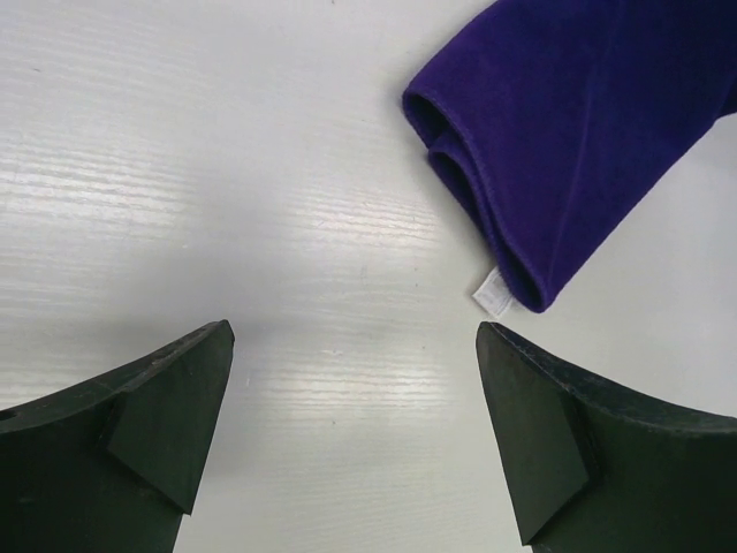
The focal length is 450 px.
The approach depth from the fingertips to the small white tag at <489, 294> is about 7.9 cm.
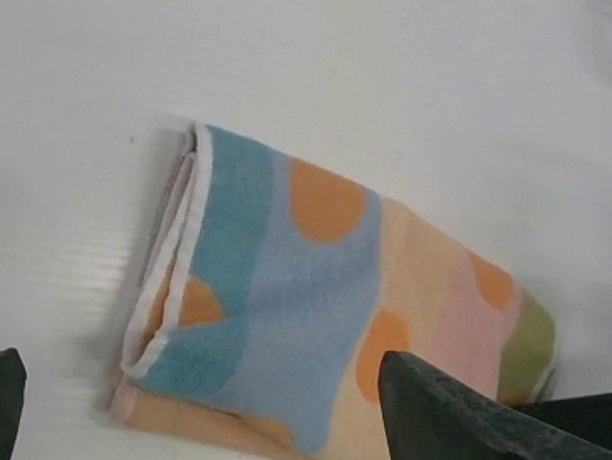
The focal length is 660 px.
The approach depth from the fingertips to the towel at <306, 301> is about 9.4 cm.
